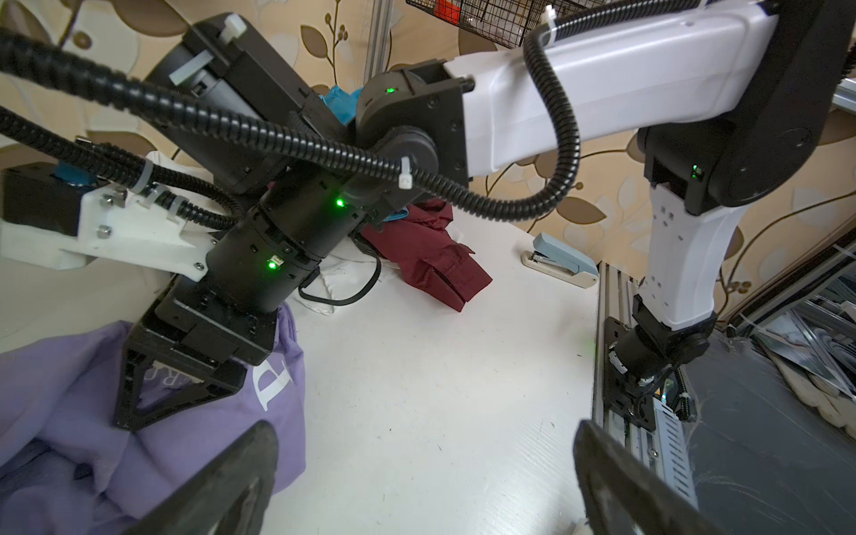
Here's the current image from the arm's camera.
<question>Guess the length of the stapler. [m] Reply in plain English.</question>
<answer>Measured end to end, the stapler is approximately 0.140 m.</answer>
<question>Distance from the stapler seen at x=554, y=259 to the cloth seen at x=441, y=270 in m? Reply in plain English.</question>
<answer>The cloth seen at x=441, y=270 and the stapler seen at x=554, y=259 are 0.274 m apart.</answer>
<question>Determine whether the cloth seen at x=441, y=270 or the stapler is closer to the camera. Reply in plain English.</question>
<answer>Comparing how far the cloth seen at x=441, y=270 and the stapler are from the camera, the nearer is the cloth.</answer>
